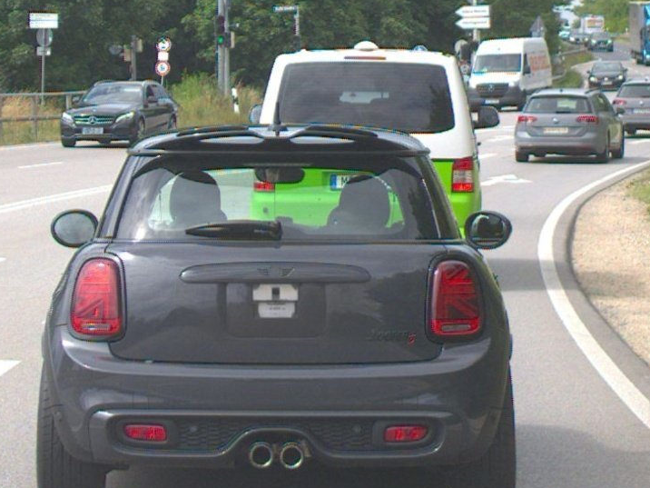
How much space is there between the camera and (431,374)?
1063 centimetres

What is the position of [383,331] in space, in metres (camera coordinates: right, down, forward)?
(0.19, 0.29, 10.39)

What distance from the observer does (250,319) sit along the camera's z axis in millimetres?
10633

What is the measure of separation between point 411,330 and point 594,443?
3.45 m

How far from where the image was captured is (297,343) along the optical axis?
10589mm

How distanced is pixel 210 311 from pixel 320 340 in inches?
17.2

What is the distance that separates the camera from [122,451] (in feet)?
34.6

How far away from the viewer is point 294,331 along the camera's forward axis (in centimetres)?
1064

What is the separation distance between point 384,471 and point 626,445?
3.59 meters

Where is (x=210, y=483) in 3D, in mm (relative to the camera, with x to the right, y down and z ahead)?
(-389, 808, 10571)

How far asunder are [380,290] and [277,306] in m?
0.36

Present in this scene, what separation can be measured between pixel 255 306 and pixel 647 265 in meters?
19.7

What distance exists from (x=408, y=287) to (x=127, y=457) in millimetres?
1112

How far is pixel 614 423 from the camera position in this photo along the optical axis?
49.0 feet

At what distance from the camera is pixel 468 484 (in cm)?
1065

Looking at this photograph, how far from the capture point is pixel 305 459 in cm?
1102

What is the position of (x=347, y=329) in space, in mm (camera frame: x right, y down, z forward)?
(76, 293, 10738)

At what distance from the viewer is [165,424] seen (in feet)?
34.6
